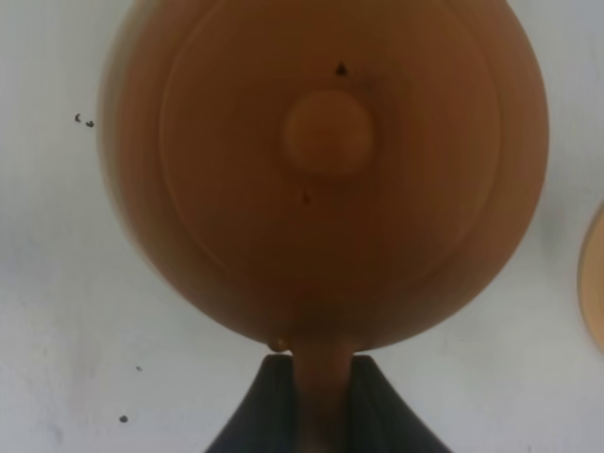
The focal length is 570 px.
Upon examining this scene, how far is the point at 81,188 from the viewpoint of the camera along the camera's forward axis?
16.0 cm

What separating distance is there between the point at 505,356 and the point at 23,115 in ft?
0.52

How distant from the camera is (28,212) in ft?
0.53

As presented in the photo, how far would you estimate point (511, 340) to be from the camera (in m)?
0.18

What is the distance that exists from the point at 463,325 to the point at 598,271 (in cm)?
4.1

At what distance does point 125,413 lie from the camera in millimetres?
173

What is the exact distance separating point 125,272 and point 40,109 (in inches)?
1.97

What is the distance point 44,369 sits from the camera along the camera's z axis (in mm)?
168

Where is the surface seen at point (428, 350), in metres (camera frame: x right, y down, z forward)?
(0.040, 0.039, 0.177)

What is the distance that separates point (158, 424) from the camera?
0.571ft

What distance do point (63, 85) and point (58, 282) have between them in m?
0.06

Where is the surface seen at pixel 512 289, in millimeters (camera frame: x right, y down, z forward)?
(64, 20, 175)

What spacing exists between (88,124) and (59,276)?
0.143 ft

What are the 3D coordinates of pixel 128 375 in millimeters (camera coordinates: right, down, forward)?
(-51, 45, 171)

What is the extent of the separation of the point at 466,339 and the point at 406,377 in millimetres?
22

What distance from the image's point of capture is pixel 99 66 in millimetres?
155

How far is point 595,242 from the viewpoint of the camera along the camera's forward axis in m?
0.17

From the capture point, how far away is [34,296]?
0.535 feet
